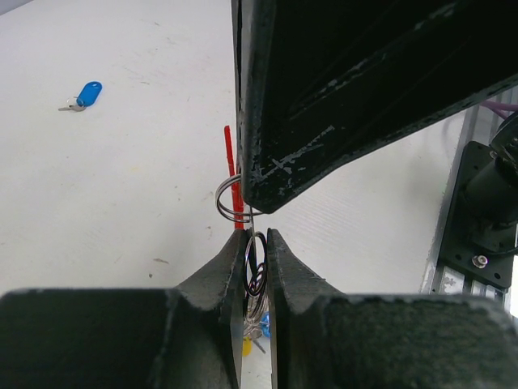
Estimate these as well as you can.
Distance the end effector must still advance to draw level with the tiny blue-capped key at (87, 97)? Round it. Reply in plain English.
Moving straight along its axis, the tool tip reaches the level of the tiny blue-capped key at (87, 97) after 27 centimetres.
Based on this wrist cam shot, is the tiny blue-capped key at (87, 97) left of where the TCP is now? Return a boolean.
True
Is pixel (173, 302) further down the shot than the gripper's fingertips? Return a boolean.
True.
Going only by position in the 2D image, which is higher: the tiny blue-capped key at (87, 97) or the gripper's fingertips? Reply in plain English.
The tiny blue-capped key at (87, 97) is higher in the 2D image.
